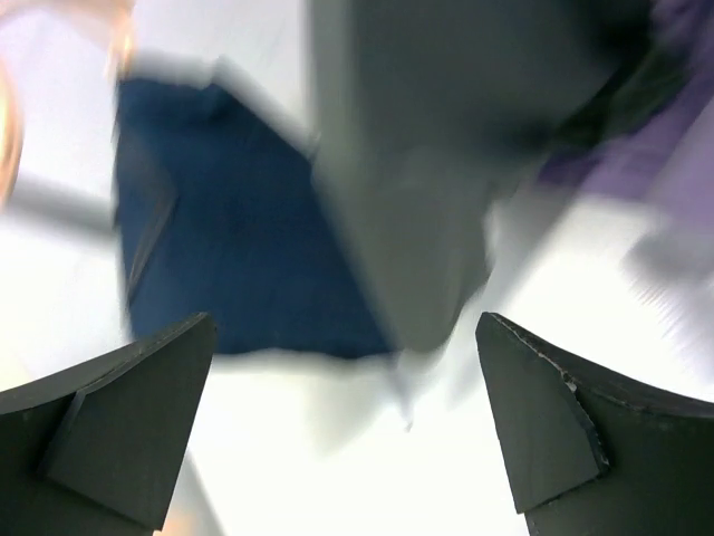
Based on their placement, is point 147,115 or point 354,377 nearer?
point 147,115

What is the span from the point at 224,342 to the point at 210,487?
471 millimetres

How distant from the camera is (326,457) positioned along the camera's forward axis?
1.809 feet

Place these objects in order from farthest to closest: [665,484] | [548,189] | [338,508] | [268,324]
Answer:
[338,508]
[548,189]
[268,324]
[665,484]

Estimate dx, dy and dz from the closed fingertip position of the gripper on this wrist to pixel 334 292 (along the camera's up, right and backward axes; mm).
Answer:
(3, -13, -176)

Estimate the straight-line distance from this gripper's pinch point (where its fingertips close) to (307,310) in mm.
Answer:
161

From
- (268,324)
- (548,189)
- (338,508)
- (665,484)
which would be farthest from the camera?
(338,508)

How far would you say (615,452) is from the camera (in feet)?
0.224

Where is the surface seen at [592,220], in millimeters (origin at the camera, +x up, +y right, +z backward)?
(55, 240, -447)

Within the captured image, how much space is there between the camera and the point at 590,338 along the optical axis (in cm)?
42.6

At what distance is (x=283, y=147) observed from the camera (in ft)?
1.261

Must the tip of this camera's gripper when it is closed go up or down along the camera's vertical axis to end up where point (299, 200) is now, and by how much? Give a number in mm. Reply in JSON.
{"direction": "up", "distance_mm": 77}

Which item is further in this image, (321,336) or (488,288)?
(488,288)

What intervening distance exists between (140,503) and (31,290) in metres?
0.799

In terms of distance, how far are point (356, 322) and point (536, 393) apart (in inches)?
8.99

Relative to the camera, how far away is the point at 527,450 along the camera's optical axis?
0.345 ft

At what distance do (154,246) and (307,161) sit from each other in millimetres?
166

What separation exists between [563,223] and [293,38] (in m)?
0.426

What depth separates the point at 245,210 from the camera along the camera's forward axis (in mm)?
321

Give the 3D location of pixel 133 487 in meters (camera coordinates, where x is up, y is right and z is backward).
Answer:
(-0.049, -0.052, -0.099)

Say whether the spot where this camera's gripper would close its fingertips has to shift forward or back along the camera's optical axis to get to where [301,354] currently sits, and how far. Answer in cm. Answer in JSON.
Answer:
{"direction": "forward", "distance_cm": 16.0}

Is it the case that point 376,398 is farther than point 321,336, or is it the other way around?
point 376,398

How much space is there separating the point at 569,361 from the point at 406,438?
1.443ft

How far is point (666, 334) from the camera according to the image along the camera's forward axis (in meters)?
0.395

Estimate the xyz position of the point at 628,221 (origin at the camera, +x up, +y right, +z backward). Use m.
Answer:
(0.052, 0.267, -0.429)

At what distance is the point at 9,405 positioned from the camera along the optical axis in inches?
2.85

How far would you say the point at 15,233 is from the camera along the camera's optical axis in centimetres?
68.7
